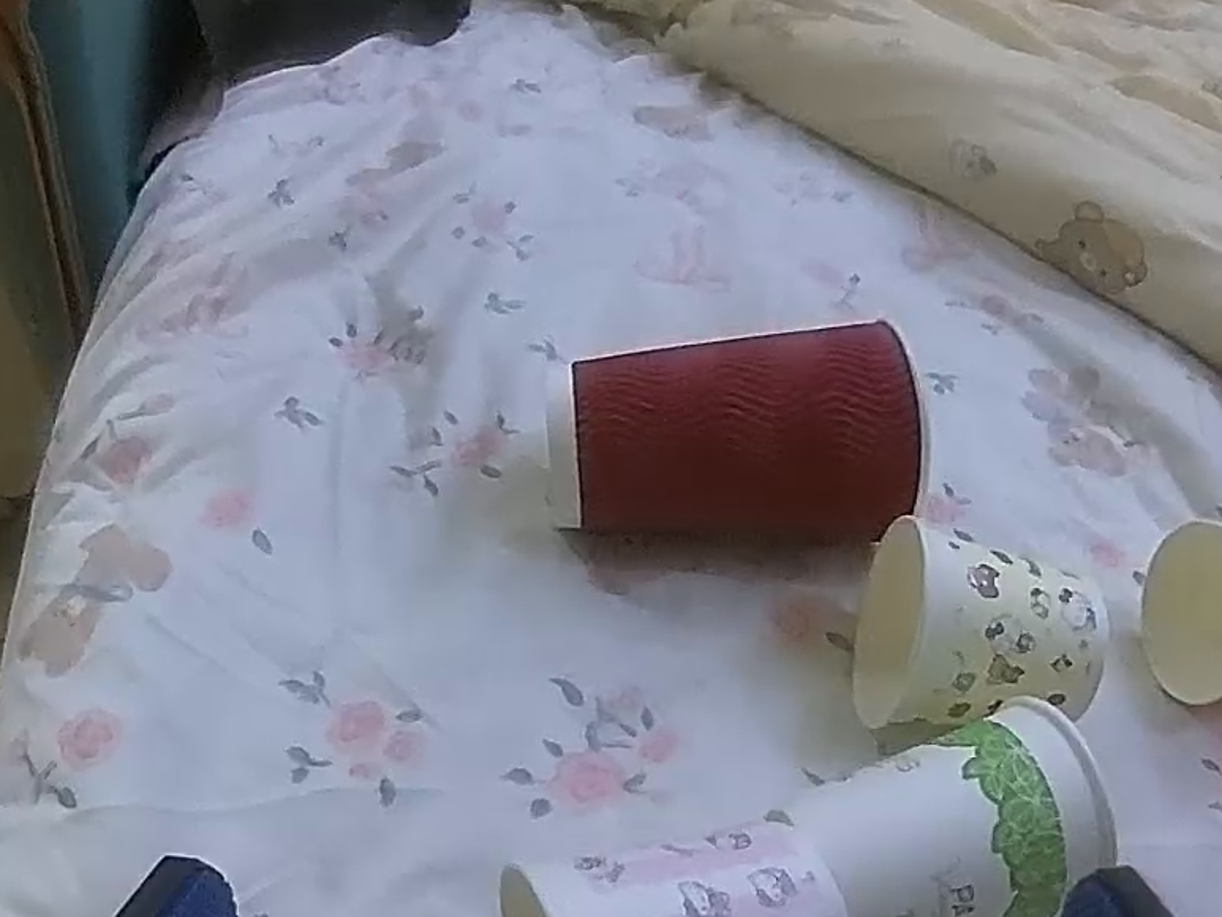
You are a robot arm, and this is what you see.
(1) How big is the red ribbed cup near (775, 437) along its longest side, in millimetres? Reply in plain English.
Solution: Looks like 124 mm.
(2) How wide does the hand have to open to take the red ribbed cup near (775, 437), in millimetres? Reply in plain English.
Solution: Best guess: 69 mm.
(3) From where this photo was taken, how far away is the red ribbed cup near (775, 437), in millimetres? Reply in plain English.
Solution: Approximately 321 mm.
